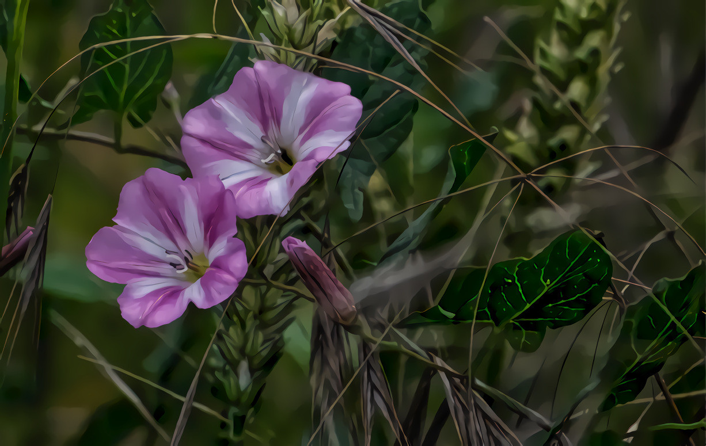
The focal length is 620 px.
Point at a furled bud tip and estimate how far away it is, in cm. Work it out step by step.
Position in the image: (321, 281)
Endpoints: (287, 237), (352, 321)
Apparent size = sqrt((352 - 287)^2 + (321 - 237)^2) = 106 px
Actual size ≈ 1.5 cm
Distance from the camera = focal length * actual size / apparent size = 620 * 1.5 / 106 = 8.8 cm
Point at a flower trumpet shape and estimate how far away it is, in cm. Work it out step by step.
Position in the image: (269, 134)
Endpoints: (190, 168), (353, 97)
Apparent size = sqrt((353 - 190)^2 + (168 - 97)^2) = 178 px
Actual size ≈ 2.6 cm
Distance from the camera = focal length * actual size / apparent size = 620 * 2.6 / 178 = 9.1 cm
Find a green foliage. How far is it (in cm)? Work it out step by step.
Position in the image: (528, 292)
Endpoints: (403, 323), (612, 267)
Apparent size = sqrt((612 - 403)^2 + (323 - 267)^2) = 216 px
Actual size ≈ 3.0 cm
Distance from the camera = focal length * actual size / apparent size = 620 * 3.0 / 216 = 8.6 cm
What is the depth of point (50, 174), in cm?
9.6
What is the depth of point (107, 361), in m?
0.094
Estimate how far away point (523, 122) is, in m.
0.091
